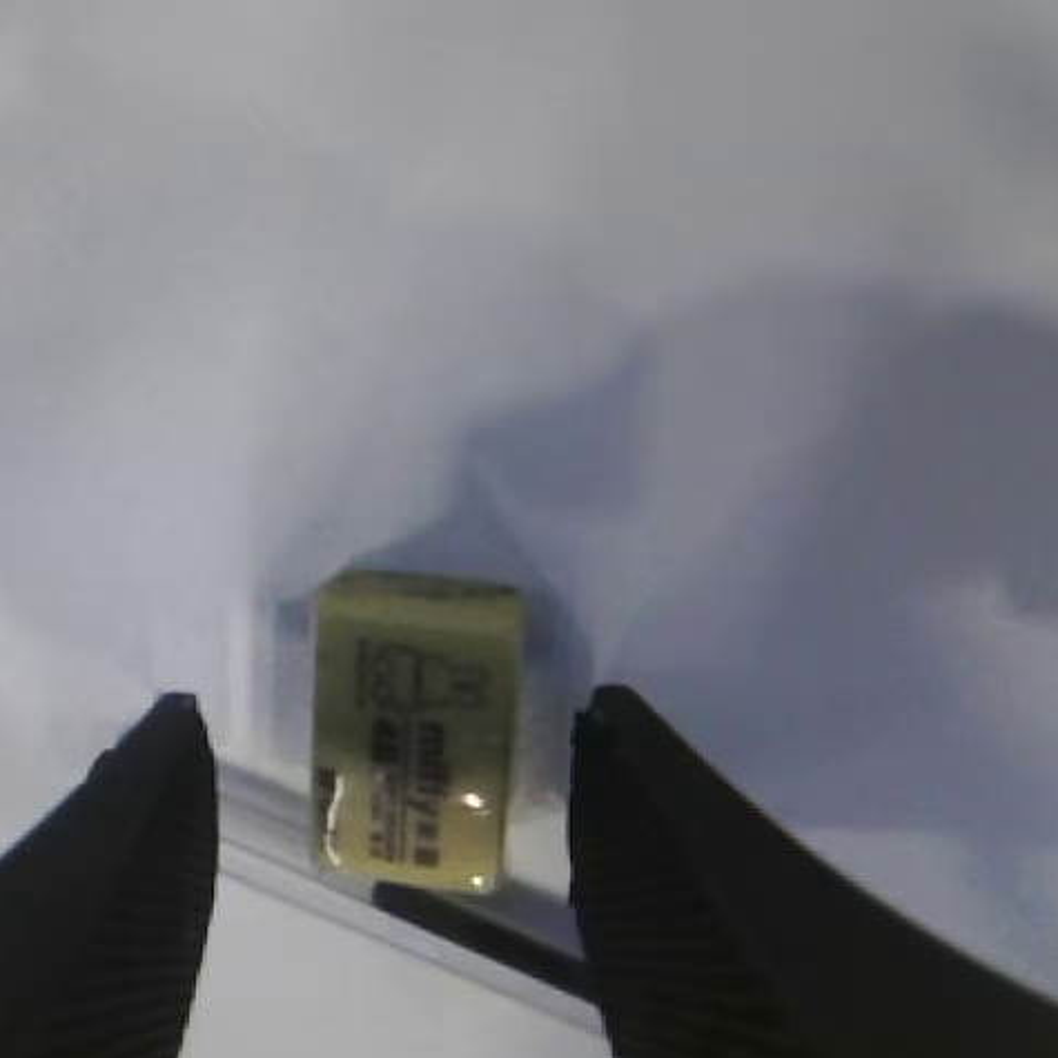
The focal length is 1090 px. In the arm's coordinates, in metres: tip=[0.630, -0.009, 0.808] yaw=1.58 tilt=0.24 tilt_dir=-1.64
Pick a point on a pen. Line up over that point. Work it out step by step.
Pen: pixel (457, 916)
Where the gripper would land: (384, 720)
Offset right in the image ≈ 0.009 m
Offset up in the image ≈ -0.029 m
Image right, in the arm's axes = (cos(yaw), sin(yaw)) = (cos(1.58), sin(1.58)) = (-0.009, 1.000)
Image up, in the arm's axes = (-sin(yaw), cos(yaw)) = (-1.000, -0.009)
Move = offset right × image right + offset up × image up = 0.009 × (-0.009, 1.000) + (-0.029) × (-1.000, -0.009) = (0.029, 0.009) m
Target = tip + move = (0.630, -0.009) + (0.029, 0.009) = (0.659, 0.000) m
Length of the move = √(0.029² + 0.009²) = 0.030 m
Lined up to begin with (within 0.02 m)? 0.030 ≥ 0.02, so no
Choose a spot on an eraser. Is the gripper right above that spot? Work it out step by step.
Eraser: pixel (417, 733)
Where the gripper would land: (384, 720)
Offset right in the image ≈ 0.004 m
Offset up in the image ≈ 0.001 m
Image right, in the arm's axes = (cos(yaw), sin(yaw)) = (cos(1.58), sin(1.58)) = (-0.009, 1.000)
Image up, in the arm's axes = (-sin(yaw), cos(yaw)) = (-1.000, -0.009)
Move = offset right × image right + offset up × image up = 0.004 × (-0.009, 1.000) + 0.001 × (-1.000, -0.009) = (-0.001, 0.004) m
Target = tip + move = (0.630, -0.009) + (-0.001, 0.004) = (0.629, -0.005) m
Length of the move = √((-0.001)² + 0.004²) = 0.004 m
Lined up (within 0.02 m)? 0.004 < 0.02, so yes
